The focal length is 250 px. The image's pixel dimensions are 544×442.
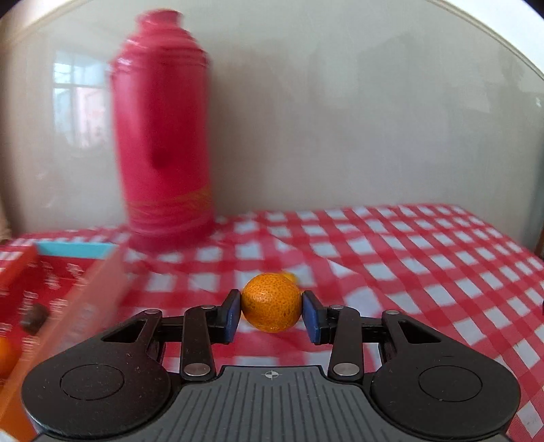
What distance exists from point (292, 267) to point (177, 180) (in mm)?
192

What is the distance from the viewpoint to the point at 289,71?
0.398m

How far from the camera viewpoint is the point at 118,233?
0.406 m

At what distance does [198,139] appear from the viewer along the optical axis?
1.086 feet

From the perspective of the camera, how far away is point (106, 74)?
0.346 meters

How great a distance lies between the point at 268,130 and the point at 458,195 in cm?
52.5

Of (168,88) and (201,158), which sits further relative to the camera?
(201,158)

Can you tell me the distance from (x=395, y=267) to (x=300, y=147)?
0.930 ft

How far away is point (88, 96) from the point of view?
0.357m

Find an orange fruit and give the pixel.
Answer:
[6,353]

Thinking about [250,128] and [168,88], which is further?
[250,128]

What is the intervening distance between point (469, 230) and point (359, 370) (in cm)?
50.6

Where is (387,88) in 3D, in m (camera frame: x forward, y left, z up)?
(0.421, -0.238, 0.303)

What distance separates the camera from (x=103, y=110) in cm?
37.7

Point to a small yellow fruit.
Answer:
[291,276]

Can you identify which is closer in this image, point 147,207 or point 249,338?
point 249,338

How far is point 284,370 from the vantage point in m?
0.061

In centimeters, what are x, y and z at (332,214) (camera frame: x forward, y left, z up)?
(47.0, -11.4, 4.0)

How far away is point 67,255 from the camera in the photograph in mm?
262

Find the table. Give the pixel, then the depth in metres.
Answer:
[424,258], 0.323 metres
